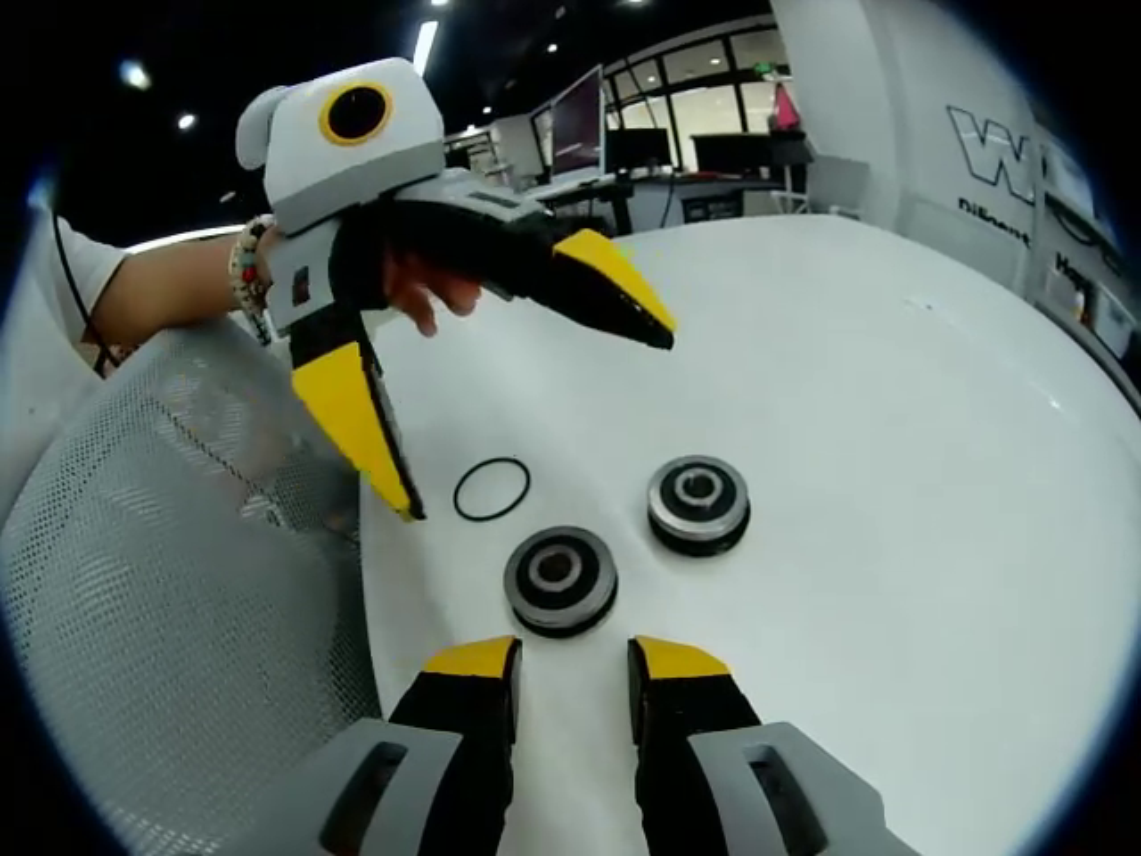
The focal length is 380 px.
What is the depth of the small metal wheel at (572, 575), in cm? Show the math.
Actual size ≈ 4.0 cm
Endpoints: (513, 606), (610, 557)
Apparent size = sqrt((610 - 513)^2 + (606 - 557)^2) = 109 px
Distance = focal length * actual size / apparent size = 380 * 4.0 / 109 = 13.9 cm
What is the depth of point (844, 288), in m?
0.318
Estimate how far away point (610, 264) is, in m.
0.108
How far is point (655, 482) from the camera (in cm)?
15.4
